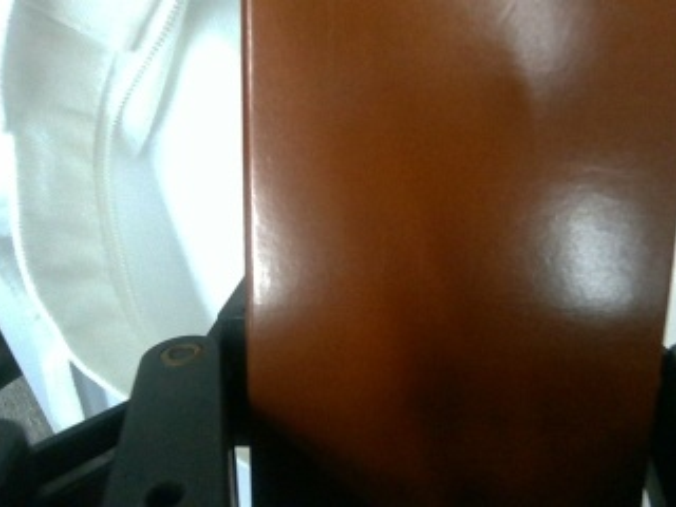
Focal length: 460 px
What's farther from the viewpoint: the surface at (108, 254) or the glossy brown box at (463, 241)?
surface at (108, 254)

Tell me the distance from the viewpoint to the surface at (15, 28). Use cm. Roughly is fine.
11

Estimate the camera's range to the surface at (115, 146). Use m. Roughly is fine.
0.15

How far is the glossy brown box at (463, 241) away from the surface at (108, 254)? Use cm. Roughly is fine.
12

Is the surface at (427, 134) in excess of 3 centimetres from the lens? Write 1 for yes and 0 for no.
1

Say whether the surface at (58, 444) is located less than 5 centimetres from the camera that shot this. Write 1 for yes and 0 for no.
0

